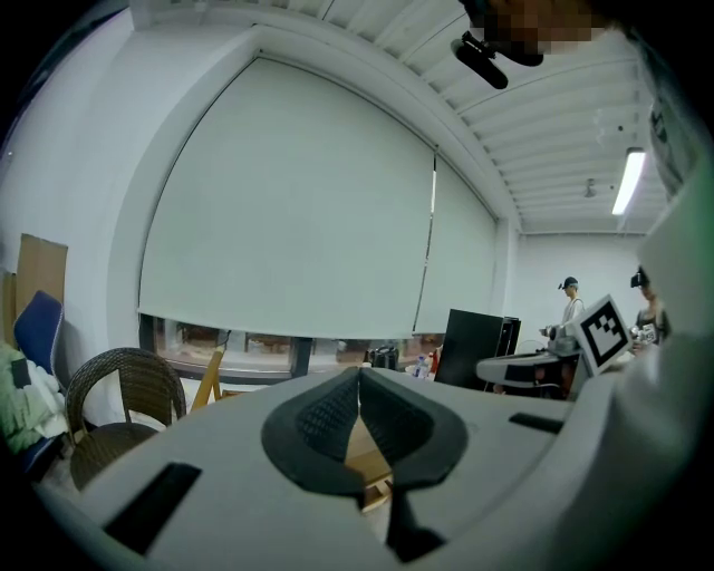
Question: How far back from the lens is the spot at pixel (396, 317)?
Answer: 120.0 centimeters

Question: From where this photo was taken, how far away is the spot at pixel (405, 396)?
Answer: 6.8 centimeters

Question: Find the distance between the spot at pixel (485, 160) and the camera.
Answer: 147.2 centimeters

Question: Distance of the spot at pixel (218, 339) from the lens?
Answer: 93.1 centimeters

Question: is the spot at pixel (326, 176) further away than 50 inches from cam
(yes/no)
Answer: No

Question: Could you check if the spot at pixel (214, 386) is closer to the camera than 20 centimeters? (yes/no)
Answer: No

